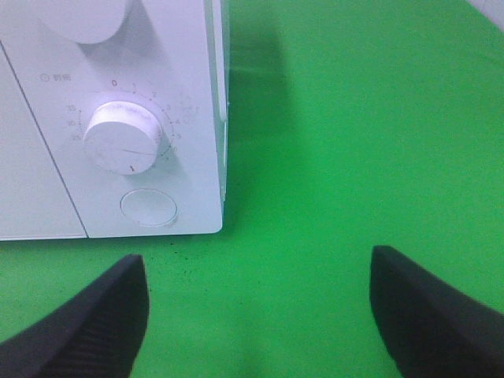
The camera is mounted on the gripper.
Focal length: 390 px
[request] What planar move lines the claw up with the microwave @ (114, 86), no forward motion?
[reply] 6.6 cm to the left; 4.3 cm up.
[request] How far forward must the end effector still travel before its fingertips come level with the microwave @ (114, 86)?
[reply] 10.0 cm.
